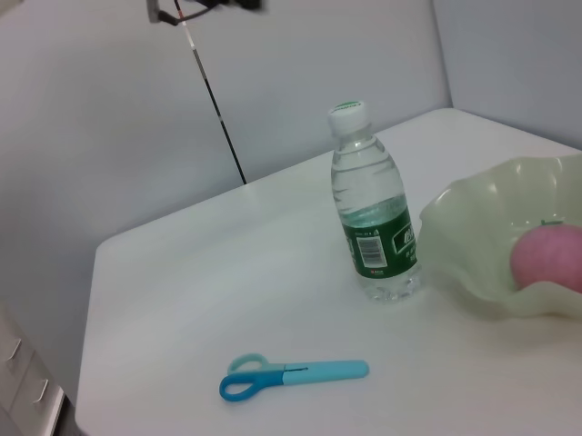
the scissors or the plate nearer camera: The scissors
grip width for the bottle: 6 centimeters
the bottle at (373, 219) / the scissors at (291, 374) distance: 14 centimeters
